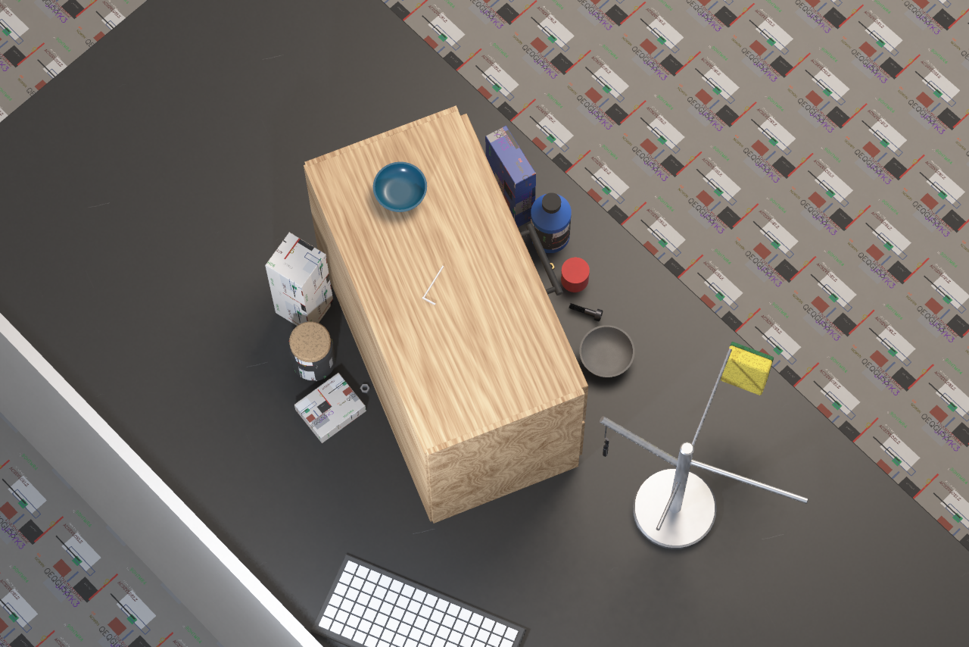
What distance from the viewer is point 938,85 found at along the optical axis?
17.020 feet

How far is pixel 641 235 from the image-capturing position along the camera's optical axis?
16.672ft

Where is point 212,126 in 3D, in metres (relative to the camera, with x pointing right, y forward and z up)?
(-0.445, 4.402, 0.321)

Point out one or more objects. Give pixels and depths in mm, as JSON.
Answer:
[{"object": "bowl", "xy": [606, 351], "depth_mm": 4256}, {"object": "bolt", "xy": [587, 311], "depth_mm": 4269}]

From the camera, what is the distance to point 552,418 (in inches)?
154.18

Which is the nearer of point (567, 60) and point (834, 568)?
point (834, 568)

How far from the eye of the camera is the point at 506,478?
13.442ft

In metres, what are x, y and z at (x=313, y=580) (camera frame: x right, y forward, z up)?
(-0.262, 4.131, -0.394)

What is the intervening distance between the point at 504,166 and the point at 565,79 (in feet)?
3.449

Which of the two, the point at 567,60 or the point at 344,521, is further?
the point at 567,60

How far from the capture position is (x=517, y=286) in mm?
3930

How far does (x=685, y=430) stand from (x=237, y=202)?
0.813 metres

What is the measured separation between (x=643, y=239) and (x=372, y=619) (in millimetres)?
1250

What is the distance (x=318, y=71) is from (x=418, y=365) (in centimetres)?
74.7

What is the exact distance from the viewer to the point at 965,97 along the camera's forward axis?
203.90 inches

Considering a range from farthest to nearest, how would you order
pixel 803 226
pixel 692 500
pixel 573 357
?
pixel 803 226, pixel 692 500, pixel 573 357

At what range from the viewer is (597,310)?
426.4 cm

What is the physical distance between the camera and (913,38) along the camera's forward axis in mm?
5224
